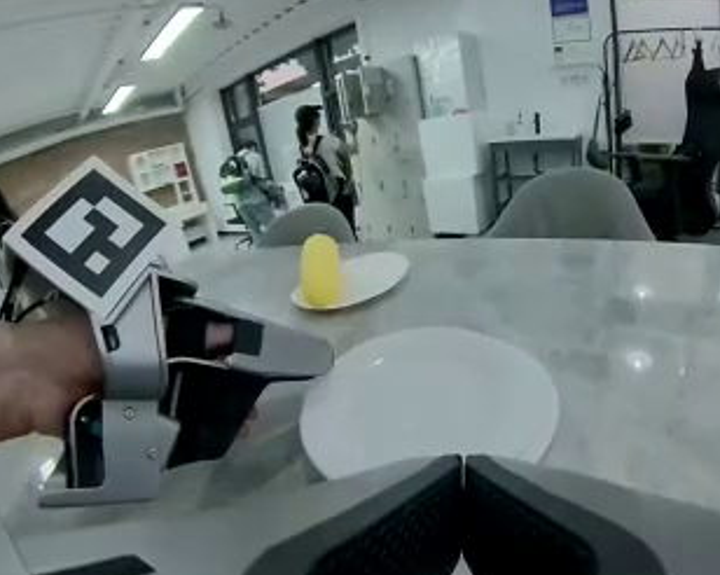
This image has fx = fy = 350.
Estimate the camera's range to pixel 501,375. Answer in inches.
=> 9.2
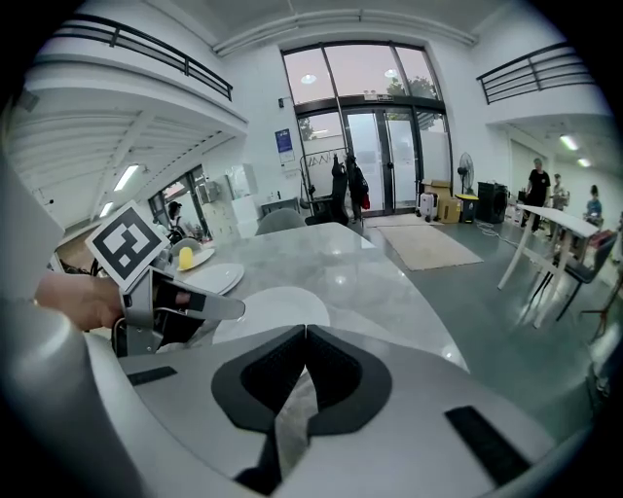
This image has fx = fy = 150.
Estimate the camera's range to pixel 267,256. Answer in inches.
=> 15.6
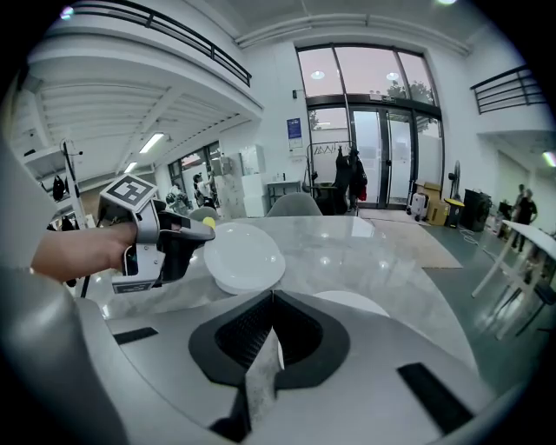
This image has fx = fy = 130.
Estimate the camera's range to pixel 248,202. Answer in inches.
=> 119.6
